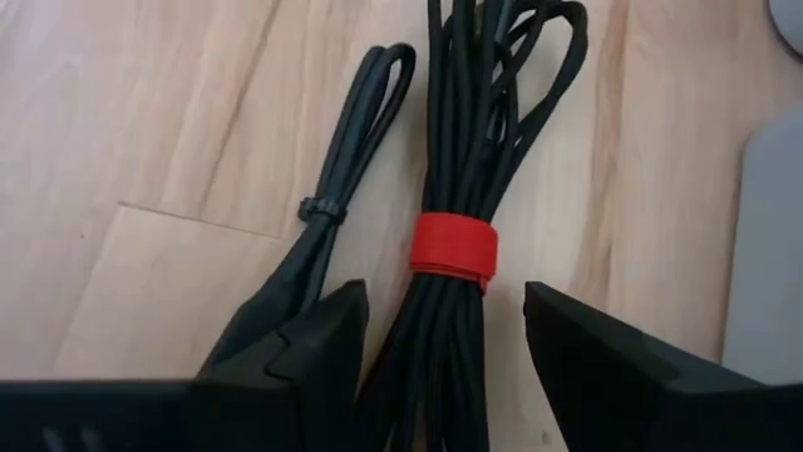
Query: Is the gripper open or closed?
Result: The gripper is open, with a gap between its two fingers.
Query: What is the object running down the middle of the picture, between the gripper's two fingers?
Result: A bundled black cable
Query: How much is the width of the red strap at (454, 249)? In centimeters, please.
Result: approximately 1.4 centimetres
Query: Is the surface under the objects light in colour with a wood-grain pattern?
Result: Yes, it is
